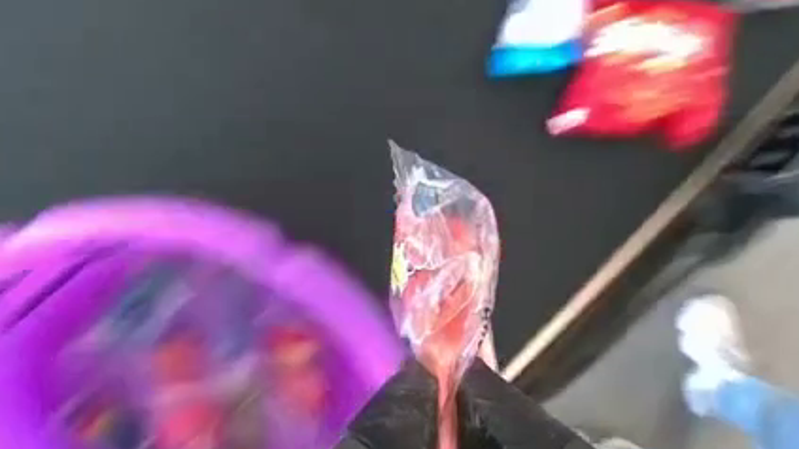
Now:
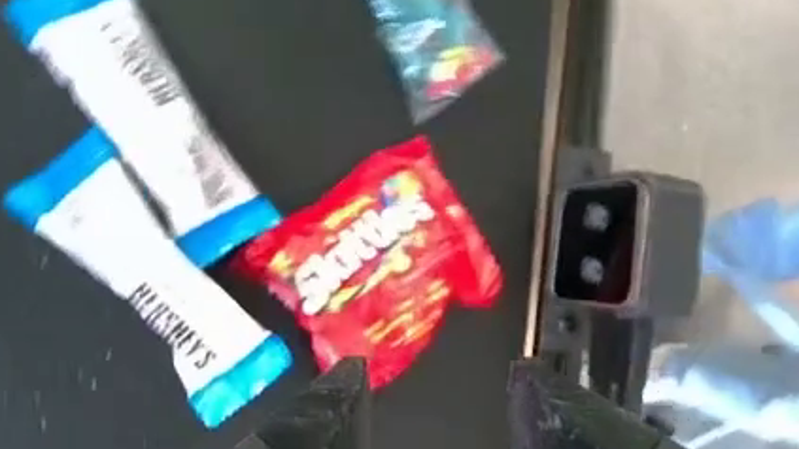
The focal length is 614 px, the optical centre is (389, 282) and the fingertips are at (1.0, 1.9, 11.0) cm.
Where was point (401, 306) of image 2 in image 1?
[646, 90]
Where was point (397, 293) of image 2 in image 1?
[650, 81]
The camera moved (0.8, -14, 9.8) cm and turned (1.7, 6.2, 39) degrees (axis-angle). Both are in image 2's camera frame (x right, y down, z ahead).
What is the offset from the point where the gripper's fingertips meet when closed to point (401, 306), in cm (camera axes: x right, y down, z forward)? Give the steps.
Same point in image 1: (646, 90)
Lens distortion: small
Without the rotation = (646, 90) rotated by (-1.7, -6.2, -39) degrees = (410, 20)
Parallax in y = 20 − 306 = -286 px
Pixels from centre = 20 − 282 = -262 px
Depth = (focal length × move down − pixels from centre × move ahead) / parallax = (614 × (-14) − (-262) × 9.8) / (-286) = (-8596 − (-2567.6)) / (-286) = -6028.4 / (-286) = 21.1 cm
Right of the camera = (x − centre x) × depth / focal length = (401 − 389) × 21.1 / 614 = 0.4 cm
Down from the camera = (y − centre y) × depth / focal length = (306 − 282) × 21.1 / 614 = 0.8 cm
Offset = (right, down, depth) − fingertips = (0.4, 0.8, 21.1) − (1.0, 1.9, 11.0) = (-0.6, -1.1, 10.1) cm
Is that point where the fingertips would close? no
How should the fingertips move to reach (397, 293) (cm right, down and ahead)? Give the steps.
Same point in image 1: (650, 81)
Lens distortion: small
Without the rotation = (650, 81) rotated by (-1.7, -6.2, -39) degrees = (408, 11)
Parallax in y = 11 − 293 = -282 px
Pixels from centre = 11 − 282 = -271 px
Depth = (focal length × move down − pixels from centre × move ahead) / parallax = (614 × (-14) − (-271) × 9.8) / (-282) = (-8596 − (-2655.8)) / (-282) = -5940.2 / (-282) = 21.1 cm
Right of the camera = (x − centre x) × depth / focal length = (397 − 389) × 21.1 / 614 = 0.3 cm
Down from the camera = (y − centre y) × depth / focal length = (293 − 282) × 21.1 / 614 = 0.4 cm
Offset = (right, down, depth) − fingertips = (0.3, 0.4, 21.1) − (1.0, 1.9, 11.0) = (-0.7, -1.5, 10.1) cm
Is that point where the fingertips would close? no
